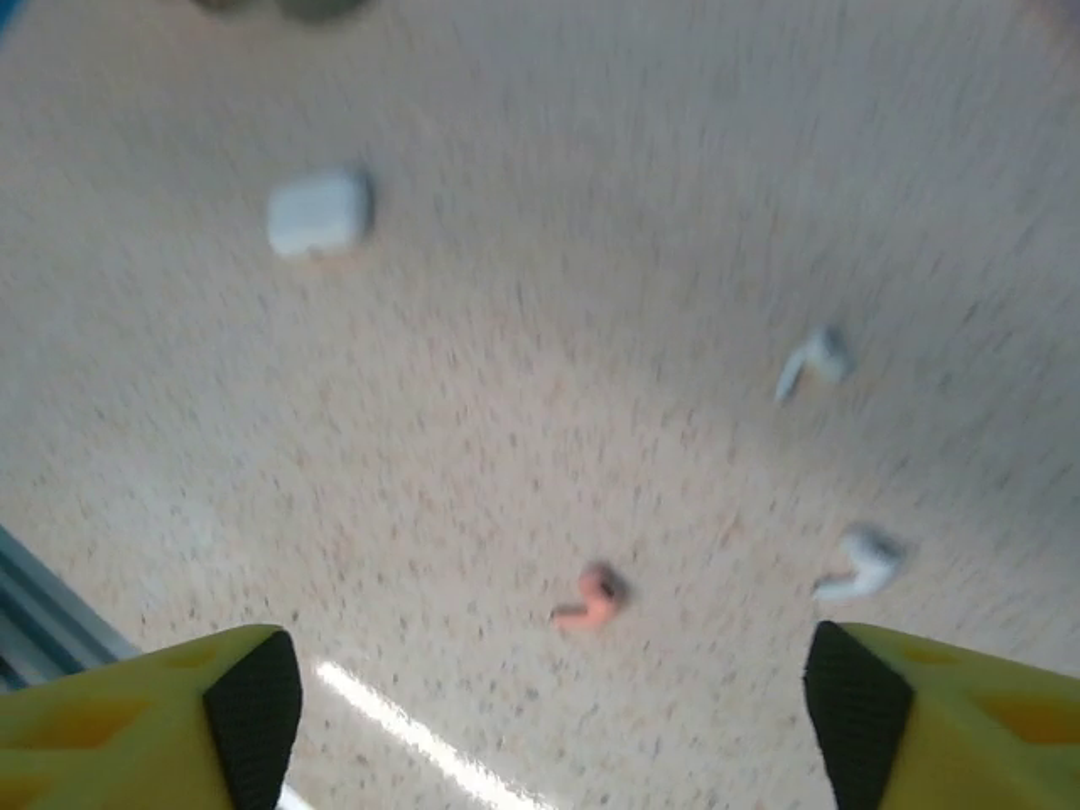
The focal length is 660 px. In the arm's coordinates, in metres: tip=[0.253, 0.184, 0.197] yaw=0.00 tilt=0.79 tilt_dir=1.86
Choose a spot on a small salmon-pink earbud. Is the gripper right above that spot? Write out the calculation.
Small salmon-pink earbud: at (601, 589)
Spot straight below the gripper: (682, 622)
Error right in the image ≈ -0.030 m
Error up in the image ≈ 0.013 m
Image right, in the arm's axes = (cos(yaw), sin(yaw)) = (cos(0.00), sin(0.00)) = (1.000, 0.000)
Image up, in the arm's axes = (-sin(yaw), cos(yaw)) = (0.000, 1.000)
Move = error right × image right + error up × image up = -0.030 × (1.000, 0.000) + 0.013 × (0.000, 1.000) = (-0.030, 0.013) m
Goal = tip + move = (0.253, 0.184) + (-0.030, 0.013) = (0.223, 0.197) m
Distance to move = √((-0.030)² + 0.013²) = 0.033 m
Lined up (within 0.02 m)? 0.033 ≥ 0.02, so no
